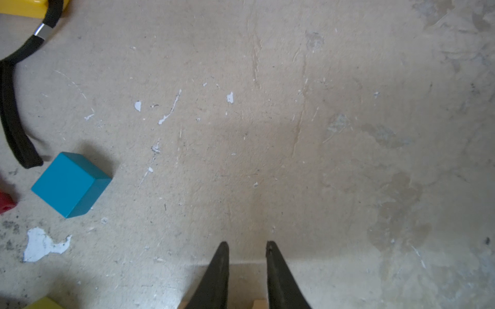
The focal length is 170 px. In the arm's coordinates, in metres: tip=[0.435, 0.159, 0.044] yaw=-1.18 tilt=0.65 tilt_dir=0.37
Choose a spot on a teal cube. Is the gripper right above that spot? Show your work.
Teal cube: at (69, 184)
Spot straight below the gripper: (244, 237)
Offset right in the image ≈ -0.112 m
Offset up in the image ≈ 0.035 m
Image right, in the arm's axes = (cos(yaw), sin(yaw)) = (cos(-1.18), sin(-1.18)) = (0.381, -0.925)
Image up, in the arm's axes = (-sin(yaw), cos(yaw)) = (0.925, 0.381)
Move = offset right × image right + offset up × image up = -0.112 × (0.381, -0.925) + 0.035 × (0.925, 0.381) = (-0.010, 0.117) m
Goal = tip + move = (0.435, 0.159) + (-0.010, 0.117) = (0.425, 0.276) m
Length of the move = √((-0.010)² + 0.117²) = 0.117 m
Lined up (within 0.02 m)? 0.117 ≥ 0.02, so no
